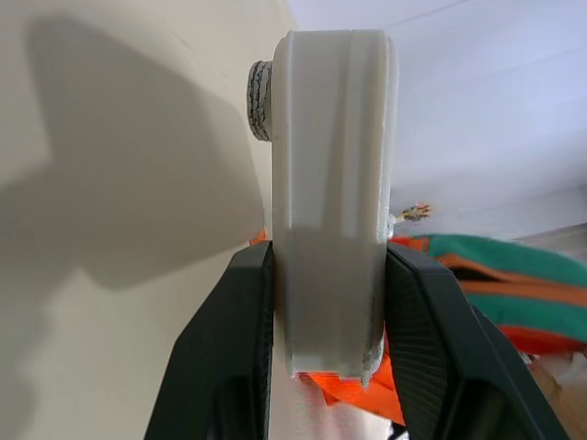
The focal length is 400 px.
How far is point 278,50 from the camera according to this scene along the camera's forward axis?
0.262 feet

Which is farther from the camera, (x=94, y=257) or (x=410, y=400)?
(x=94, y=257)

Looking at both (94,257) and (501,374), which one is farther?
(94,257)

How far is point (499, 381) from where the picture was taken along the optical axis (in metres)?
0.056

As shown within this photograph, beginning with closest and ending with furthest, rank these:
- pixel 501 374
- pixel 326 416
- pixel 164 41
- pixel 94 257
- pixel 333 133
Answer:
pixel 501 374 < pixel 333 133 < pixel 94 257 < pixel 164 41 < pixel 326 416

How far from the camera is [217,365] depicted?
0.196 ft

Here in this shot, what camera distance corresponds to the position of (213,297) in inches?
2.72

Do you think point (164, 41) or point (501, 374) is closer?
point (501, 374)

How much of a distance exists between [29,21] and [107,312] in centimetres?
8.1

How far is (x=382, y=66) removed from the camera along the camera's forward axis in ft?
0.255

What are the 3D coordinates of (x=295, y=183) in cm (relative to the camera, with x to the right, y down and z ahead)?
(0.0, -0.7, 8.1)

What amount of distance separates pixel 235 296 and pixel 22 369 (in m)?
0.055

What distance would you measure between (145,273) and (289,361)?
61 mm

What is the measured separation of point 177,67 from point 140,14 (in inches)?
1.01

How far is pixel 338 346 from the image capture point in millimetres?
88

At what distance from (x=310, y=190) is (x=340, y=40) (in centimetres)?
3.0

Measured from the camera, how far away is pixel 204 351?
0.062m

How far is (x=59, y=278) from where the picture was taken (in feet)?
0.323

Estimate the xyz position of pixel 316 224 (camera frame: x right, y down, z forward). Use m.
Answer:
(0.005, 0.001, 0.082)

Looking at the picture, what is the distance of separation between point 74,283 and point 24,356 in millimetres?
21

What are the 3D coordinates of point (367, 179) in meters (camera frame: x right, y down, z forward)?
(0.015, -0.008, 0.080)

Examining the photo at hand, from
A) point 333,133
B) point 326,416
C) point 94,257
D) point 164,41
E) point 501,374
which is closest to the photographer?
point 501,374

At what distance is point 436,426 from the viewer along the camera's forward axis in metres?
0.062
